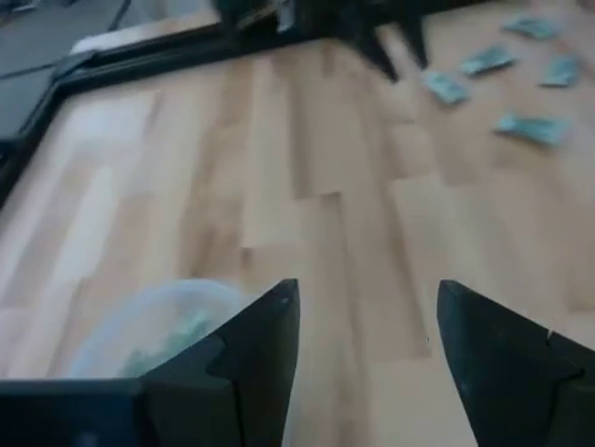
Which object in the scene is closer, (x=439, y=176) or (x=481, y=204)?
(x=481, y=204)

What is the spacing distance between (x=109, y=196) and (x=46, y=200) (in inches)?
2.97

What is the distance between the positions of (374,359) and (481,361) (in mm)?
182

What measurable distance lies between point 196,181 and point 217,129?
0.253ft

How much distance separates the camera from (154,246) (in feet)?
1.182

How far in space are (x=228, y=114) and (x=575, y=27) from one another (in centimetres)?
39.3

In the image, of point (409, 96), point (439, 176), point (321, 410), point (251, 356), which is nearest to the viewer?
point (251, 356)

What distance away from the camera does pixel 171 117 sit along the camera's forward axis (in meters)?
0.484

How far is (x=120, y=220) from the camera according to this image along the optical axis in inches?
15.44

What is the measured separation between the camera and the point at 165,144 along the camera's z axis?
1.484 feet

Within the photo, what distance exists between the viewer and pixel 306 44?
51.8cm

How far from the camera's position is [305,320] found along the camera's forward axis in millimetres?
279

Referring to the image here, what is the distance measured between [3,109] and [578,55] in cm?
297.0

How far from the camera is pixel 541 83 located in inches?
14.45

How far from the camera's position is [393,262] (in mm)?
290

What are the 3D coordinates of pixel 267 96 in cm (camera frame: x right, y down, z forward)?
(-3.4, -14.5, 46.4)

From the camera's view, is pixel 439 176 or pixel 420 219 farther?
pixel 439 176

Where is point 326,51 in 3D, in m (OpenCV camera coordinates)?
(0.037, -0.212, 0.496)

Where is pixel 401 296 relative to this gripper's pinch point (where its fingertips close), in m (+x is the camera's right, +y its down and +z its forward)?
(0.052, 0.030, 0.164)

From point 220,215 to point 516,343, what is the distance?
31.8 centimetres

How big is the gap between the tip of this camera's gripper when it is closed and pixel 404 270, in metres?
0.185

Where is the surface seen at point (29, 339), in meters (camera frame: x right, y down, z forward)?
(-0.209, 0.091, 0.330)

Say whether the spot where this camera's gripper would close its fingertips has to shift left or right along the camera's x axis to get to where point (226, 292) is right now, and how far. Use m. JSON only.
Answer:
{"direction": "left", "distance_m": 0.056}

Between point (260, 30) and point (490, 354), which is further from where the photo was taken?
point (260, 30)

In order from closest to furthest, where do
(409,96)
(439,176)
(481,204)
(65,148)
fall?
(481,204) < (439,176) < (409,96) < (65,148)

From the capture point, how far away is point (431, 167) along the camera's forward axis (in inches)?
13.29

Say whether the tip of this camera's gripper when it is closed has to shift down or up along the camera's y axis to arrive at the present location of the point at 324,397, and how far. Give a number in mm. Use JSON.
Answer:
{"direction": "down", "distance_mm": 86}
